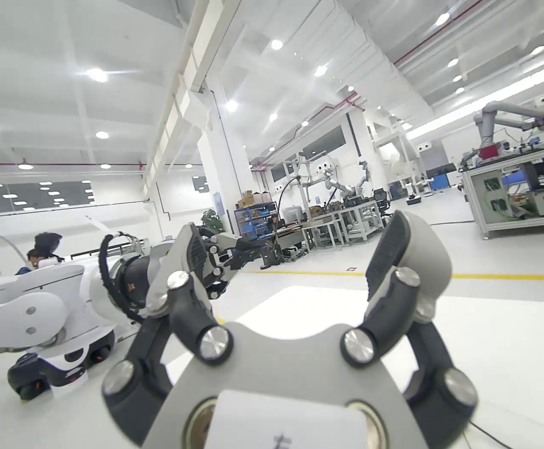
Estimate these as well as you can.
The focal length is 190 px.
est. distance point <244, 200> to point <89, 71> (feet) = 21.0
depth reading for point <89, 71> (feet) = 19.7
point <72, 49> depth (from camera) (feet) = 17.4
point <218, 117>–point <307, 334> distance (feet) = 24.3
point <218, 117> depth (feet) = 21.4
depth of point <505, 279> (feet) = 5.3
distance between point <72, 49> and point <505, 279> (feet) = 33.4
